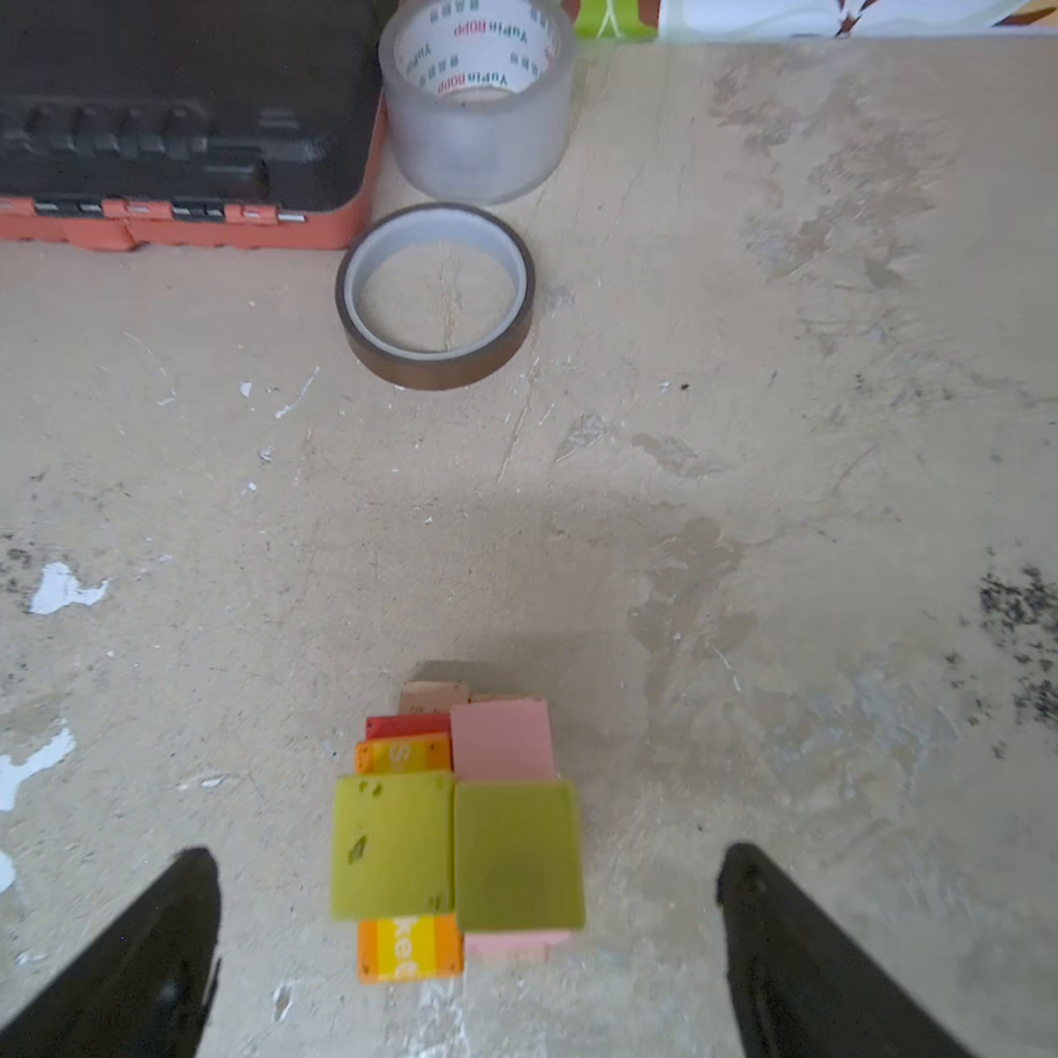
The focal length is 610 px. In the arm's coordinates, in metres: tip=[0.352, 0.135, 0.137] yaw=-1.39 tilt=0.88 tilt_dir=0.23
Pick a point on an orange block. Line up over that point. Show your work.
Orange block: at (409, 944)
Where the gripper would land: (472, 865)
Gap right in the picture ≈ -0.018 m
Gap up in the picture ≈ -0.019 m
Picture right, in the arm's axes = (cos(yaw), sin(yaw)) = (cos(-1.39), sin(-1.39)) = (0.180, -0.984)
Picture up, in the arm's axes = (-sin(yaw), cos(yaw)) = (0.984, 0.180)
Move = gap right × picture right + gap up × picture up = -0.018 × (0.180, -0.984) + (-0.019) × (0.984, 0.180) = (-0.022, 0.014) m
Target = tip + move = (0.352, 0.135) + (-0.022, 0.014) = (0.330, 0.149) m
Length of the move = √((-0.022)² + 0.014²) = 0.026 m
Lined up to begin with (within 0.02 m)? 0.026 ≥ 0.02, so no
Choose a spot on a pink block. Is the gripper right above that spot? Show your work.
Pink block: at (501, 740)
Where the gripper would land: (472, 865)
Gap right in the picture ≈ 0.008 m
Gap up in the picture ≈ 0.029 m
Picture right, in the arm's axes = (cos(yaw), sin(yaw)) = (cos(-1.39), sin(-1.39)) = (0.180, -0.984)
Picture up, in the arm's axes = (-sin(yaw), cos(yaw)) = (0.984, 0.180)
Move = gap right × picture right + gap up × picture up = 0.008 × (0.180, -0.984) + 0.029 × (0.984, 0.180) = (0.030, -0.003) m
Target = tip + move = (0.352, 0.135) + (0.030, -0.003) = (0.382, 0.132) m
Length of the move = √(0.030² + (-0.003)²) = 0.030 m
Lined up (within 0.02 m)? 0.030 ≥ 0.02, so no
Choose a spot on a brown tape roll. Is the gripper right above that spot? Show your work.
Brown tape roll: at (436, 296)
Where the gripper would land: (472, 865)
Gap right in the picture ≈ -0.017 m
Gap up in the picture ≈ 0.227 m
Picture right, in the arm's axes = (cos(yaw), sin(yaw)) = (cos(-1.39), sin(-1.39)) = (0.180, -0.984)
Picture up, in the arm's axes = (-sin(yaw), cos(yaw)) = (0.984, 0.180)
Move = gap right × picture right + gap up × picture up = -0.017 × (0.180, -0.984) + 0.227 × (0.984, 0.180) = (0.220, 0.058) m
Target = tip + move = (0.352, 0.135) + (0.220, 0.058) = (0.572, 0.193) m
Length of the move = √(0.220² + 0.058²) = 0.228 m
Lined up (within 0.02 m)? 0.228 ≥ 0.02, so no
